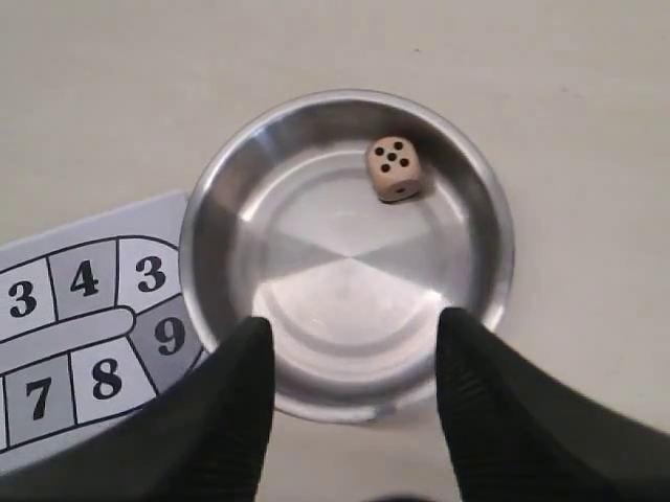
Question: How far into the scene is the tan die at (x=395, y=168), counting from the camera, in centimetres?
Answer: 29.4 cm.

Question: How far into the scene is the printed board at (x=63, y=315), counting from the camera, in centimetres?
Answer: 32.8 cm.

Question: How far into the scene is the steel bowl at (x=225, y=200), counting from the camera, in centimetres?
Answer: 31.0 cm.

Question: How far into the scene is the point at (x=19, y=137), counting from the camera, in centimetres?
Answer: 37.2 cm.

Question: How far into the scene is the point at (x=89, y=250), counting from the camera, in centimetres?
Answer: 33.8 cm.

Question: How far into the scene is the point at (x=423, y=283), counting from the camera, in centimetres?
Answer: 30.1 cm.

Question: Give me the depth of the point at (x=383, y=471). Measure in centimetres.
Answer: 27.8 cm.

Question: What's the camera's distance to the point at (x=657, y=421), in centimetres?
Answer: 26.7 cm.

